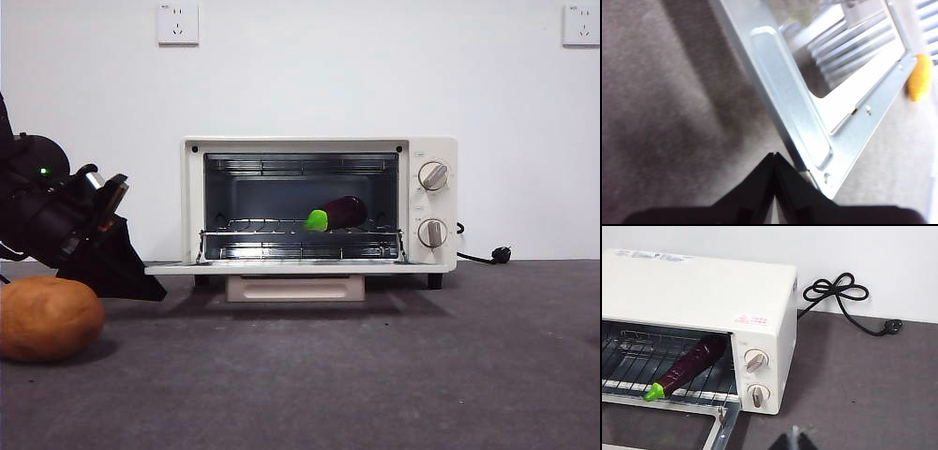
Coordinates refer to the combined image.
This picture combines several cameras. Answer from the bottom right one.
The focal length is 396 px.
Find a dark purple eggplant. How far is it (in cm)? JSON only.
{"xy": [686, 368], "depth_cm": 63.7}
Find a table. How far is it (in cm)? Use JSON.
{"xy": [928, 403], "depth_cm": 75.6}
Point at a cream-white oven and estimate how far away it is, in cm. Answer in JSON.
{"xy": [682, 279], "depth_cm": 66.7}
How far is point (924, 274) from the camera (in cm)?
87.1
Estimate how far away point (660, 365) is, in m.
0.757
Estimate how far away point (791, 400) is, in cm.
74.9
